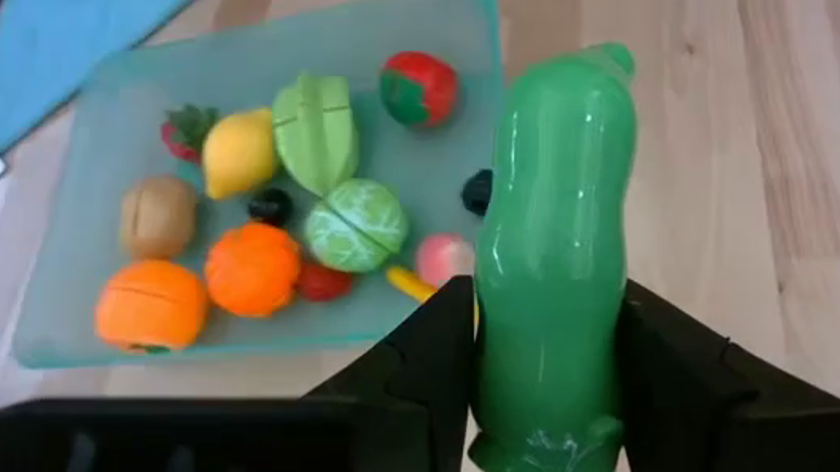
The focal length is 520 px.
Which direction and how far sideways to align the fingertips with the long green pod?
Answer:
2 mm right
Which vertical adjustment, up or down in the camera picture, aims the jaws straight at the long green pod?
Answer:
Up
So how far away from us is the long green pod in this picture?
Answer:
83 mm
